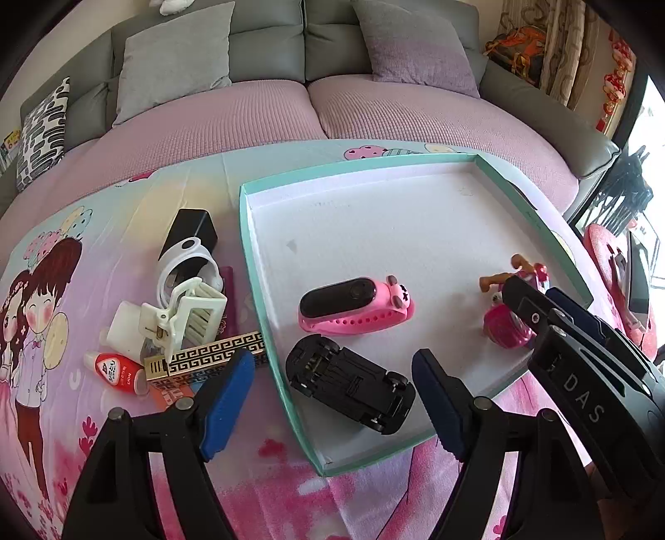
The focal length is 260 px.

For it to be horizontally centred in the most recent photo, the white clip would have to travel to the right.
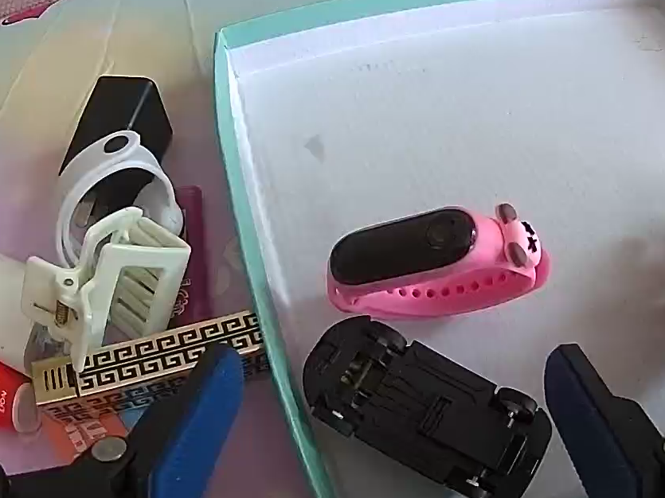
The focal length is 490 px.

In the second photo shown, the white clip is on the left.
